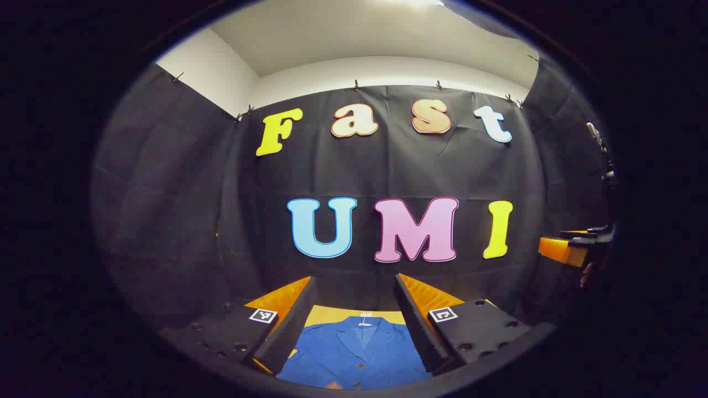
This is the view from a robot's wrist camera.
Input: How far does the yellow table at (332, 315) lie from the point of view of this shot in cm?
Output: 69.4 centimetres
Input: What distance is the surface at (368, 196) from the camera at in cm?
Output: 75.4 centimetres
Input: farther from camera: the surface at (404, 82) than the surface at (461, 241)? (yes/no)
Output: yes
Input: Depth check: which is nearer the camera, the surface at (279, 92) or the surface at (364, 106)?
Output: the surface at (364, 106)
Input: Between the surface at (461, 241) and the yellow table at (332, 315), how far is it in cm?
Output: 70.8 centimetres
